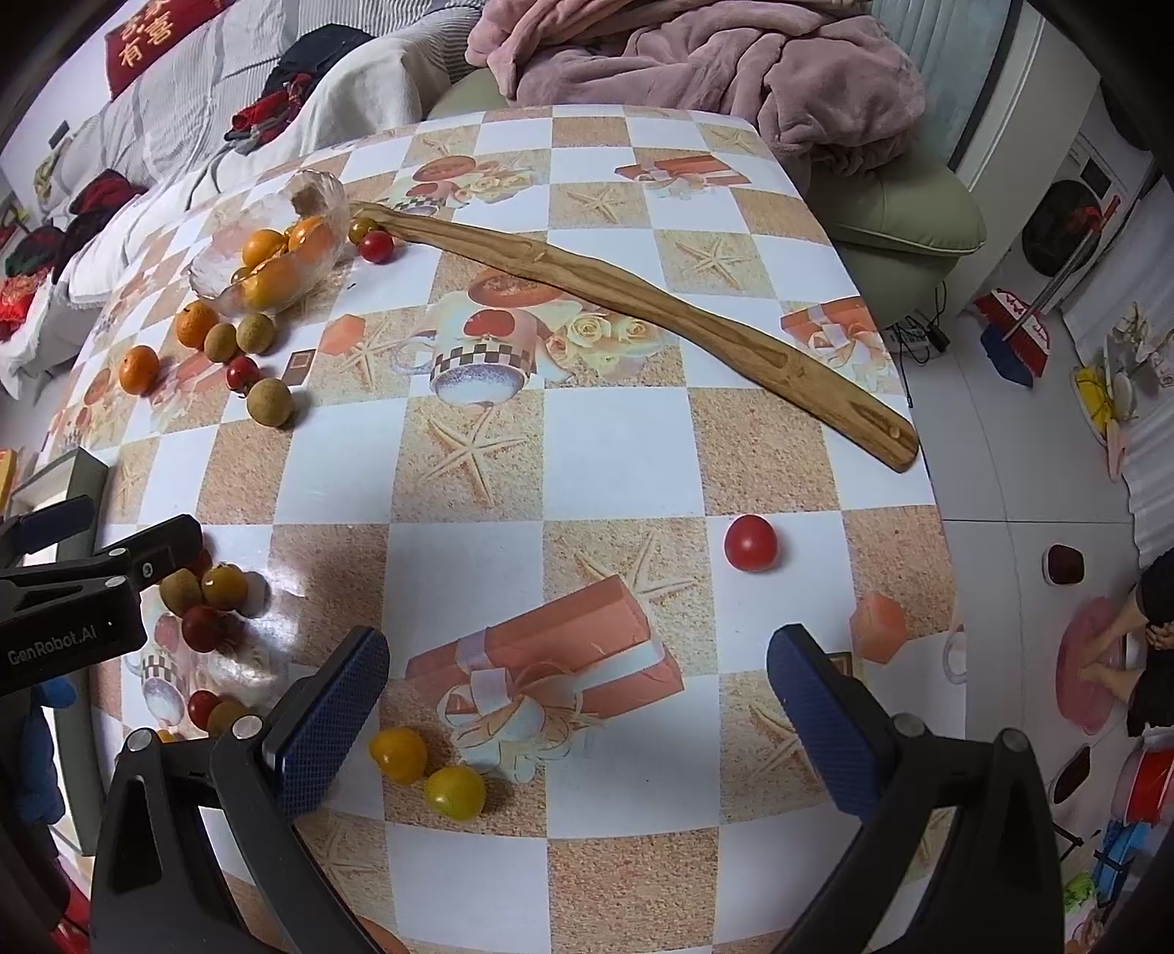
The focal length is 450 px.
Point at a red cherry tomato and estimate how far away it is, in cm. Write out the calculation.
Location: (752, 544)
Opposite edges: (751, 514), (751, 571)
Size in the image = 571 - 514 = 57 px
True size ≈ 2.1 cm
Depth = focal length * true size / size in the image = 450 * 2.1 / 57 = 16.6 cm
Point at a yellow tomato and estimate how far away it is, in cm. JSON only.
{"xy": [397, 750], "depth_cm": 13.5}
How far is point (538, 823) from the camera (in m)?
0.138
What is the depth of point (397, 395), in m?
0.204
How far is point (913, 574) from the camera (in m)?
0.164
